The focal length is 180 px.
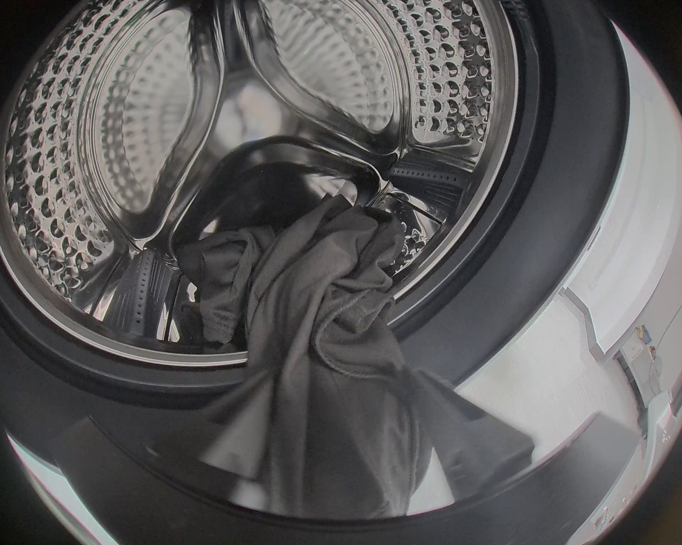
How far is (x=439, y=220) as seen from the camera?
0.24 metres

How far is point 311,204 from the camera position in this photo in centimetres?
30.4

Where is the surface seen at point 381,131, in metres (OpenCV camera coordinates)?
(0.070, -0.238, 0.263)

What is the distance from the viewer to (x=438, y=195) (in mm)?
217

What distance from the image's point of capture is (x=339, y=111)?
20.9 centimetres

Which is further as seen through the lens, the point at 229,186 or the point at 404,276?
the point at 229,186

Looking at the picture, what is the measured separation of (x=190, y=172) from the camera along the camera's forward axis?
171 millimetres

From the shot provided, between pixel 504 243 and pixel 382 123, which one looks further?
pixel 382 123

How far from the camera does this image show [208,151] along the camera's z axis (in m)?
0.16

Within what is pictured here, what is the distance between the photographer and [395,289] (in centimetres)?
13.7

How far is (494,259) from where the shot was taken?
97 millimetres

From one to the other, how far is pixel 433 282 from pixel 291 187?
9.44 inches

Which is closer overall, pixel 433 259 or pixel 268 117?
pixel 433 259

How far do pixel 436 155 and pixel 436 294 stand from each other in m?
0.23

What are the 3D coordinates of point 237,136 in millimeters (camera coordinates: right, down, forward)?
(-118, -156, 164)

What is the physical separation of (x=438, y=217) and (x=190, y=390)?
316mm

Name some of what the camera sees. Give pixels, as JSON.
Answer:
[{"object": "drum", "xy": [107, 142]}, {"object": "dark cloth", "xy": [319, 319]}, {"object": "door lip", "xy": [539, 214]}]

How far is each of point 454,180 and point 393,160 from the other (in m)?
0.16
